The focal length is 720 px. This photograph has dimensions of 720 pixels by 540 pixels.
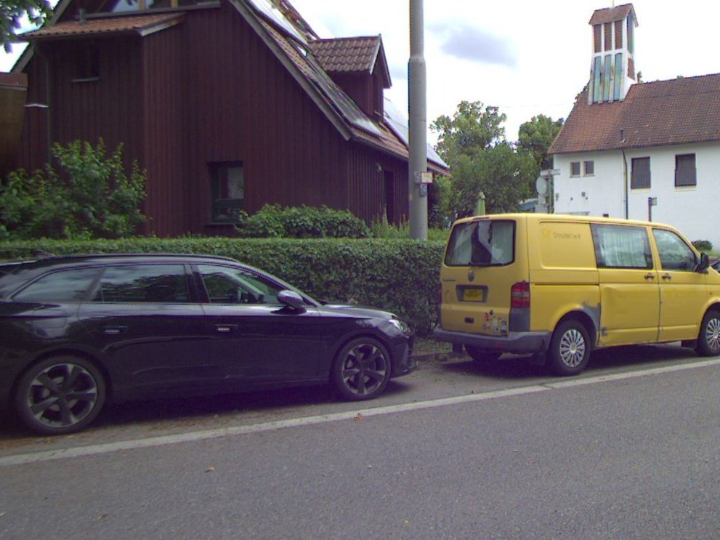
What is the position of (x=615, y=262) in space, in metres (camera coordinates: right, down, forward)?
(3.33, -0.09, 8.99)

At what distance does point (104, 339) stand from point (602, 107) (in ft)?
178

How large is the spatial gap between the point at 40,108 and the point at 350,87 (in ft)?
23.2

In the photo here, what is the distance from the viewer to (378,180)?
18.8 m

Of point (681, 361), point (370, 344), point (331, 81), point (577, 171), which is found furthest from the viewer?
point (577, 171)

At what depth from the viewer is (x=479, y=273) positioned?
28.5 feet

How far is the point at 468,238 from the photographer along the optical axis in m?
9.70

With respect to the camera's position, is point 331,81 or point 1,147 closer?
point 1,147

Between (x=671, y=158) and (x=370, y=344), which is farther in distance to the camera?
(x=671, y=158)

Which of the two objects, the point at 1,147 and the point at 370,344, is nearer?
the point at 370,344

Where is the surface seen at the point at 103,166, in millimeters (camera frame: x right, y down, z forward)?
(-4809, -1900, 14385)

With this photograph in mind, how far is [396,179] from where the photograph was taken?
773 inches

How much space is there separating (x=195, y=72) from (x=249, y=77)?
4.45 feet

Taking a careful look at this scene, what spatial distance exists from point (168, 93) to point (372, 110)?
5.33 metres

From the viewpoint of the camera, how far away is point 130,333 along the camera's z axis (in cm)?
653

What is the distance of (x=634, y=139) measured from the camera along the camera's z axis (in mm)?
49227

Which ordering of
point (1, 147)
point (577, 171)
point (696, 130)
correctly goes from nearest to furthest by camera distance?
point (1, 147) < point (696, 130) < point (577, 171)

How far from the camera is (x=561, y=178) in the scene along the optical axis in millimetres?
54106

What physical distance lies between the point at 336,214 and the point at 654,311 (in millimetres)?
7640

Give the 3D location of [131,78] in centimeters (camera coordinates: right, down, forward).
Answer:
(-472, -387, 1574)

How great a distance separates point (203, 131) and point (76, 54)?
9.82ft

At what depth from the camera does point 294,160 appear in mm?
16114

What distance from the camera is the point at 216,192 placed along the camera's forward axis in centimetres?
1736
